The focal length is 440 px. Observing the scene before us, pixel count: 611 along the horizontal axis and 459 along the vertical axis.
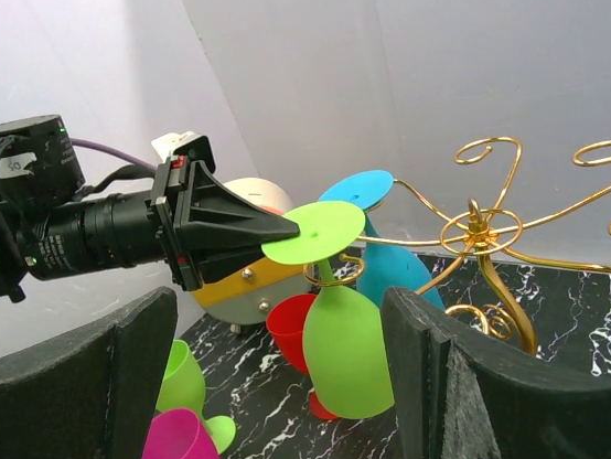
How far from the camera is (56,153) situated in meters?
0.30

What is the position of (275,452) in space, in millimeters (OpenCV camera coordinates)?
(-42, 309, 587)

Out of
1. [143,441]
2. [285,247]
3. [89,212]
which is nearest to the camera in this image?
[143,441]

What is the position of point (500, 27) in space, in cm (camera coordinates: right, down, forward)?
(27.3, -28.3, 61.5)

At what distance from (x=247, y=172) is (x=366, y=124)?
0.36m

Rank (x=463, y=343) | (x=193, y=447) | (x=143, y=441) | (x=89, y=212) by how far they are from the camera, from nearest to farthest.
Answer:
1. (x=463, y=343)
2. (x=143, y=441)
3. (x=89, y=212)
4. (x=193, y=447)

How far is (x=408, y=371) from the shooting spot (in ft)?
0.38

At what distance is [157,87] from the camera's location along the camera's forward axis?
0.89 metres

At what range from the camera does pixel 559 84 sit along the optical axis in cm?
60.6

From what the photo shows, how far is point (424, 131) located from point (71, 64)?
24.99 inches

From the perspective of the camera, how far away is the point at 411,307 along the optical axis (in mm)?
118

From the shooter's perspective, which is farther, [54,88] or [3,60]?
[54,88]

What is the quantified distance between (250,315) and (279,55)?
0.51 metres

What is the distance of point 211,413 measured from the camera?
0.69 m

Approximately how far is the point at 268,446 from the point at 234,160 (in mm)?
655

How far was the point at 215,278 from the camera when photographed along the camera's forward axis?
319 millimetres

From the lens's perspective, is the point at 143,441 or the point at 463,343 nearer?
the point at 463,343

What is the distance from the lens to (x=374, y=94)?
31.13 inches

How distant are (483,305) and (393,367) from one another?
0.62 meters

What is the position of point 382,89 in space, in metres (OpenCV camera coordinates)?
(0.135, -0.246, 0.775)

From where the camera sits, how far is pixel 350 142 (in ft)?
2.89

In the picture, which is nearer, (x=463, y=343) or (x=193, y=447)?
(x=463, y=343)

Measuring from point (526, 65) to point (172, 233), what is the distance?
0.57m
